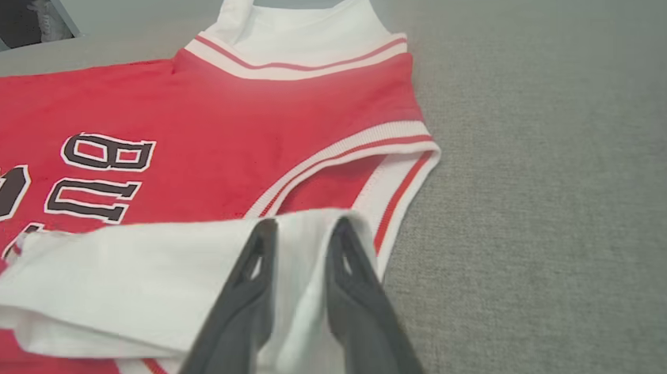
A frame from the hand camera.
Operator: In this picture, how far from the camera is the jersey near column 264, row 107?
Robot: 8.6 inches
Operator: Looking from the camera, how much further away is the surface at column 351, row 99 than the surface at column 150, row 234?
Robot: 3.3 inches
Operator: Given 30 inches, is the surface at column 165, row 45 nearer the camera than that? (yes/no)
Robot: Yes
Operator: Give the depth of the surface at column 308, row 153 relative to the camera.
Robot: 7.2 inches
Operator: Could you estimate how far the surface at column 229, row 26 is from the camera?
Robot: 10.5 inches
